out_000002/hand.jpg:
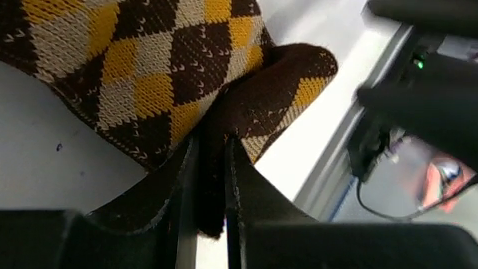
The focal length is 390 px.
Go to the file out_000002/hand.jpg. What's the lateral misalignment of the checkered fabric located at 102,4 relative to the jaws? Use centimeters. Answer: Left 2.6cm.
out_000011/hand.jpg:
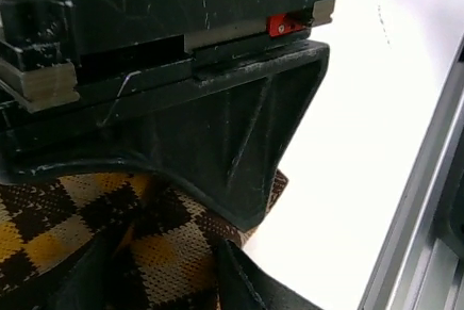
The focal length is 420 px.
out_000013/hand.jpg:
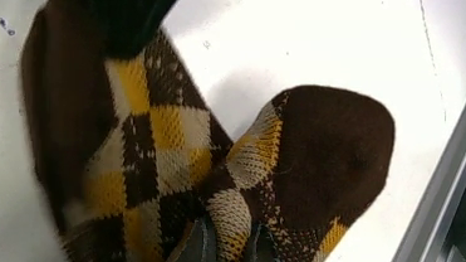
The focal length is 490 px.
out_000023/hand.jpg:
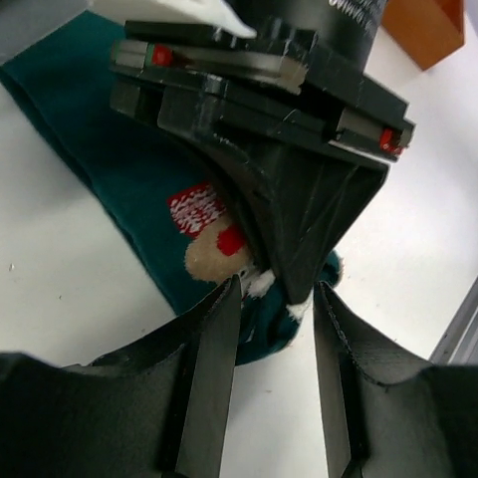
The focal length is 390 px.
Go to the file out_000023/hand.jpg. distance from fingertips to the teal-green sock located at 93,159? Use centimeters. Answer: 9.9cm.
